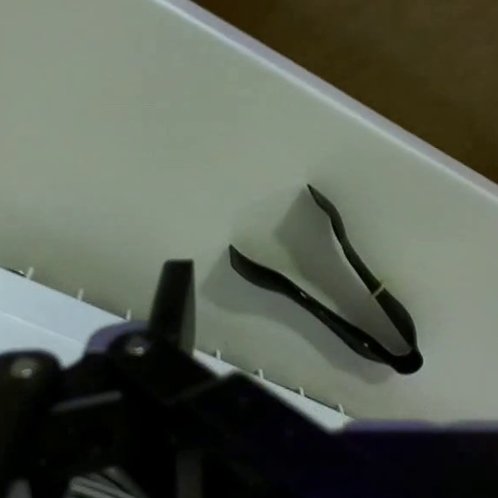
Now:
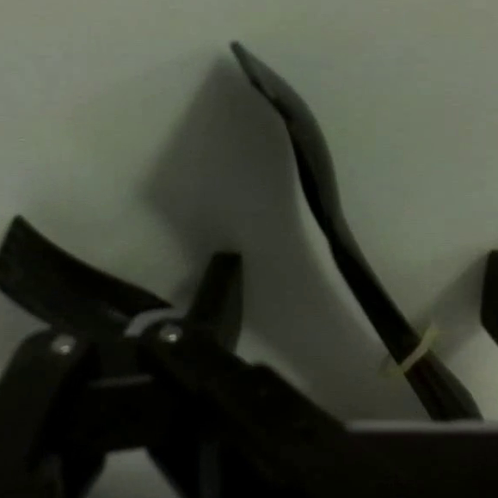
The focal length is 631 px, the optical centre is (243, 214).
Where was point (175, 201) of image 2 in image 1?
[287, 237]
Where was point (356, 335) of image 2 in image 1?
[359, 286]
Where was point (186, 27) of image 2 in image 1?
[292, 179]
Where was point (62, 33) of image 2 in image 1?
[251, 184]
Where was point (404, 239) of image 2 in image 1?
[375, 247]
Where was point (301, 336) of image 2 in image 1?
[337, 288]
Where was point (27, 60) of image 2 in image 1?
[239, 193]
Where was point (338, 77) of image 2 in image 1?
[344, 192]
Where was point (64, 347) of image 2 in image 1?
on the gripper
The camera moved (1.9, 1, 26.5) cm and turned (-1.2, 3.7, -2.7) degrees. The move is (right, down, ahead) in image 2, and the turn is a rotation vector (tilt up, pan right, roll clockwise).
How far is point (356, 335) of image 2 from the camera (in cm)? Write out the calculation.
Match in image 1: (359, 286)
Lens distortion: small
Without the rotation = (359, 286) rotated by (1.2, -3.7, 2.7) degrees = (314, 276)
Shift in y = 276 - 335 = -59 px
Pixels from centre = 276 - 214 = 62 px
Depth = (focal length * move down - pixels from centre * move ahead) / shift = (631 * 1 - 62 * 26.5) / (-59) = (631 - 1643) / (-59) = -1012 / (-59) = 17.2 cm
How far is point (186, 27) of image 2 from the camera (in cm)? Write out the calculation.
Match in image 1: (292, 179)
Lens distortion: small
Without the rotation = (292, 179) rotated by (1.2, -3.7, 2.7) degrees = (253, 167)
Shift in y = 167 - 27 = 140 px
Pixels from centre = 167 - 214 = -47 px
Depth = (focal length * move down - pixels from centre * move ahead) / shift = (631 * 1 - (-47) * 26.5) / 140 = (631 - (-1245.5)) / 140 = 1876.5 / 140 = 13.4 cm
